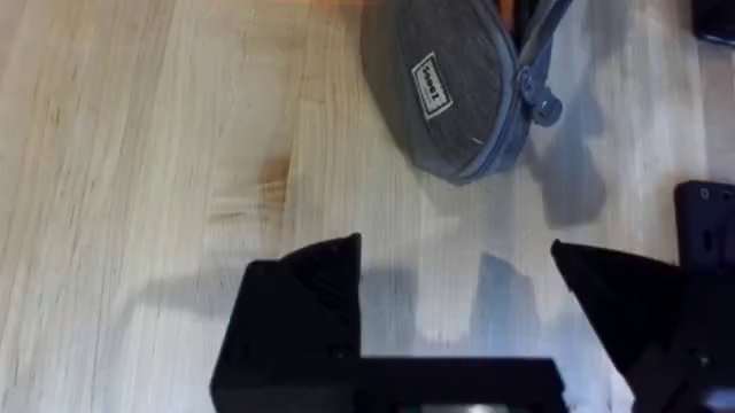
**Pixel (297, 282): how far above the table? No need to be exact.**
0.17 m

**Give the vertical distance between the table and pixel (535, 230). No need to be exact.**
0.00 m

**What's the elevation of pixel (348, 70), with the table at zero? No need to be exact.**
0.00 m

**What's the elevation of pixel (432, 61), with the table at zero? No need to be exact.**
0.05 m

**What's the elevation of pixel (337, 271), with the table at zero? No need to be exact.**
0.16 m

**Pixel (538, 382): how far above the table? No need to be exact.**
0.20 m

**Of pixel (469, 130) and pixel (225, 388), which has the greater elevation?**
pixel (225, 388)

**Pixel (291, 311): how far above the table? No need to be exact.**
0.17 m

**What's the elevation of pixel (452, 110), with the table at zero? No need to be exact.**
0.05 m

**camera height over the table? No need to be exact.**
0.27 m

